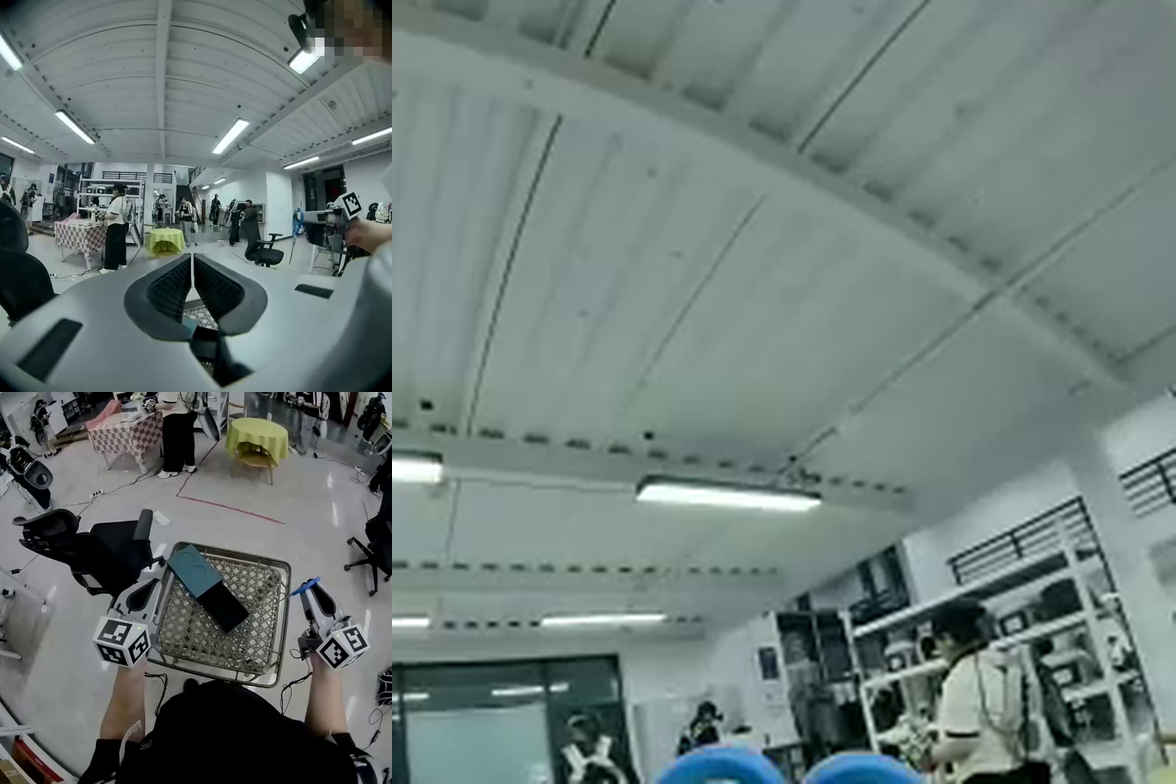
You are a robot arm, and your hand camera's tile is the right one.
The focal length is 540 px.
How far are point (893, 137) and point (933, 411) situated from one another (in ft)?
6.35

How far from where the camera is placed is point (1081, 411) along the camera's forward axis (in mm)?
3544

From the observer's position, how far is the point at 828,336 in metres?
2.70

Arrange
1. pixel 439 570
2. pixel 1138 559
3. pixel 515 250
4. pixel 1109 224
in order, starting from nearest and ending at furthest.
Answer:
pixel 515 250, pixel 1109 224, pixel 1138 559, pixel 439 570

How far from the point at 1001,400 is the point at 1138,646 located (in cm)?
179.9

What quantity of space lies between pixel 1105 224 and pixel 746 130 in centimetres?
168.1

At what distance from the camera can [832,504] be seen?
390.8cm

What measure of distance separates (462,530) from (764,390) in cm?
231.4

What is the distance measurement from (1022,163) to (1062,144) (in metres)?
0.17

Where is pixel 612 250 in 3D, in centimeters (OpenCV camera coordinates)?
(-63.1, -54.8, 204.8)

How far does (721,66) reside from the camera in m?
1.61

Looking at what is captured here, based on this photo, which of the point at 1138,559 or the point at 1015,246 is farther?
the point at 1138,559

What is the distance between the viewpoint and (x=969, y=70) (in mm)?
1734

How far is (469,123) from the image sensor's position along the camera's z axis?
5.023 ft

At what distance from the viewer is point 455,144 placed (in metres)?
1.57

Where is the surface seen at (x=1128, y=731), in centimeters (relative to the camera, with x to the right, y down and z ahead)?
(187.3, 169.2, 219.0)

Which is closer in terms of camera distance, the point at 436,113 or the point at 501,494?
the point at 436,113

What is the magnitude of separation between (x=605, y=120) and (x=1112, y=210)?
78.07 inches

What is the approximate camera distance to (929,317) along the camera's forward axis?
2726 mm

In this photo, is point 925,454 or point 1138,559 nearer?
point 1138,559

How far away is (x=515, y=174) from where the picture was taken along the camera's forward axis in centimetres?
171.0

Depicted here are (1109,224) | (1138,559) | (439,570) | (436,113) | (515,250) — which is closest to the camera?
(436,113)

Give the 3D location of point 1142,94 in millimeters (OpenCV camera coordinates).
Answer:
(1296, -1185, 1816)
